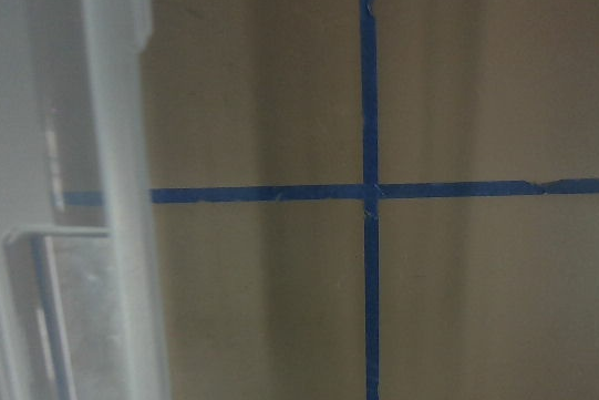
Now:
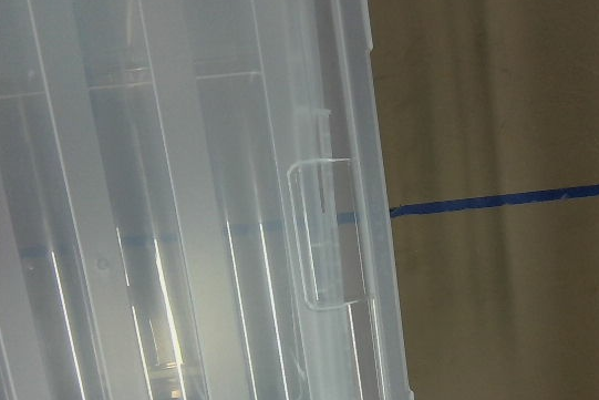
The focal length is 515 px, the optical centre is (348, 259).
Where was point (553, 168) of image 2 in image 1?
[264, 158]
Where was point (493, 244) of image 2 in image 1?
[187, 251]
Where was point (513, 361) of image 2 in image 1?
[218, 396]
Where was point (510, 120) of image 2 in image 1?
[204, 85]
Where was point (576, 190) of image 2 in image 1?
[295, 189]
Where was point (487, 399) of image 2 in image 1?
out of view
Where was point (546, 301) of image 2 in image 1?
[258, 328]
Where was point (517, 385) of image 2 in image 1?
out of view
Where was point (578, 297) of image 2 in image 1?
[299, 326]
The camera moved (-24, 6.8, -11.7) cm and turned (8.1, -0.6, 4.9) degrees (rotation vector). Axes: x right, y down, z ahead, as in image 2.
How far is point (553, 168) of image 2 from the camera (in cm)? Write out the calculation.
Match in image 1: (264, 158)
Lens distortion: small
With the camera's turn undone = (264, 158) rotated by (-8.1, 0.6, -4.9) degrees = (266, 239)
Shift in x = 266 - 553 = -287 px
Pixels from centre = 266 - 348 = -82 px
Depth = (focal length * move right - pixels from centre * move ahead) / shift = (515 * (-24) - (-82) * (-11.7)) / (-287) = (-12360 - 959.4) / (-287) = -13319.4 / (-287) = 46.4 cm
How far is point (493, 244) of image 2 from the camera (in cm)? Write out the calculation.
Match in image 1: (187, 251)
Lens distortion: small
With the camera's turn undone = (187, 251) rotated by (-8.1, 0.6, -4.9) degrees = (194, 338)
Shift in x = 194 - 493 = -299 px
Pixels from centre = 194 - 348 = -154 px
Depth = (focal length * move right - pixels from centre * move ahead) / shift = (515 * (-24) - (-154) * (-11.7)) / (-299) = (-12360 - 1801.8) / (-299) = -14161.8 / (-299) = 47.4 cm
